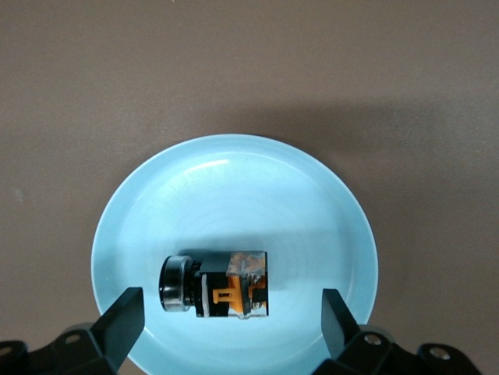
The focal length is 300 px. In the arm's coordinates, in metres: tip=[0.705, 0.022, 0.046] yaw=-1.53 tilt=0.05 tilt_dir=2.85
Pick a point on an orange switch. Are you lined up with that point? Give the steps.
Orange switch: pixel (217, 284)
Spot straight below the gripper: (234, 293)
Gap right in the image ≈ -0.011 m
Gap up in the image ≈ 0.004 m
Image right, in the arm's axes = (cos(yaw), sin(yaw)) = (cos(-1.53), sin(-1.53)) = (0.041, -0.999)
Image up, in the arm's axes = (-sin(yaw), cos(yaw)) = (0.999, 0.041)
Move = gap right × image right + gap up × image up = -0.011 × (0.041, -0.999) + 0.004 × (0.999, 0.041) = (0.004, 0.011) m
Target = tip + move = (0.705, 0.022) + (0.004, 0.011) = (0.709, 0.033) m
Distance to move = √(0.004² + 0.011²) = 0.012 m
Lined up (within 0.02 m)? 0.012 < 0.02, so yes
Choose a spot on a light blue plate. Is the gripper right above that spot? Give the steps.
Light blue plate: pixel (234, 156)
Spot straight below the gripper: (234, 293)
Gap right in the image ≈ -0.001 m
Gap up in the image ≈ 0.079 m
Image right, in the arm's axes = (cos(yaw), sin(yaw)) = (cos(-1.53), sin(-1.53)) = (0.041, -0.999)
Image up, in the arm's axes = (-sin(yaw), cos(yaw)) = (0.999, 0.041)
Move = gap right × image right + gap up × image up = -0.001 × (0.041, -0.999) + 0.079 × (0.999, 0.041) = (0.079, 0.004) m
Target = tip + move = (0.705, 0.022) + (0.079, 0.004) = (0.784, 0.026) m
Distance to move = √(0.079² + 0.004²) = 0.079 m
Lined up (within 0.02 m)? 0.079 ≥ 0.02, so no
